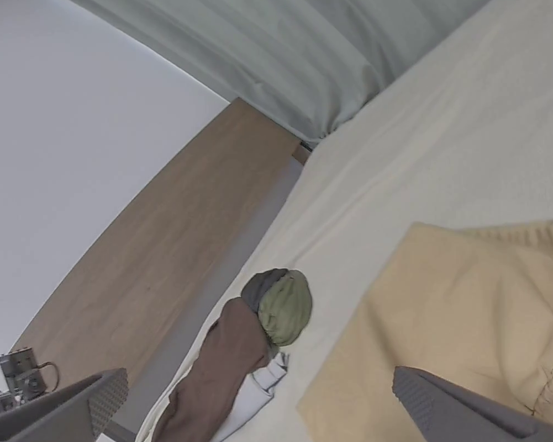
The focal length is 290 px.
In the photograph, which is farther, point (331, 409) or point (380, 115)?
point (380, 115)

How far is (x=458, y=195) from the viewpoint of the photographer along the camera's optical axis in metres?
0.32

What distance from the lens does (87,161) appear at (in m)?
1.00

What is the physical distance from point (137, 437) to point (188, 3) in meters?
1.66

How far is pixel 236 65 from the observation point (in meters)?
1.26

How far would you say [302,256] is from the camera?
0.62 metres

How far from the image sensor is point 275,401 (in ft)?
1.16

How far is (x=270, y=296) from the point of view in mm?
514

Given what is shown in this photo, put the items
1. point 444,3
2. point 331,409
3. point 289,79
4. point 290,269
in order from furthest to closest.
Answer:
point 289,79, point 444,3, point 290,269, point 331,409

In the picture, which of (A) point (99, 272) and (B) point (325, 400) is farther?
(A) point (99, 272)

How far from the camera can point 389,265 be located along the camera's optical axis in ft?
0.99

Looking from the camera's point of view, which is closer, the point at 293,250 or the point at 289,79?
the point at 293,250

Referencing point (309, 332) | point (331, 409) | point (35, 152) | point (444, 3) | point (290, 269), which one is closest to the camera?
point (331, 409)

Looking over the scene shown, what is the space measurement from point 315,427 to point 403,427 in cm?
9.8

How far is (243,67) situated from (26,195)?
1085mm

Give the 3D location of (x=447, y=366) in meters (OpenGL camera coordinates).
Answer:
(0.121, -0.100, -0.170)

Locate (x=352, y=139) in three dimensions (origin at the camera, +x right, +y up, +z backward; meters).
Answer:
(0.259, 0.276, -0.939)

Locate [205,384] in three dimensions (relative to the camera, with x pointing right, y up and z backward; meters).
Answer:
(-0.126, -0.297, -0.463)

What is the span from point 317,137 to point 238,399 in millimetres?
1217

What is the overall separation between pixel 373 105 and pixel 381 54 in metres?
0.20

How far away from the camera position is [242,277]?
0.89 metres

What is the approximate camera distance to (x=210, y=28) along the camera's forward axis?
1.13 m

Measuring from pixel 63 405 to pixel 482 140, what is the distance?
1.506 feet
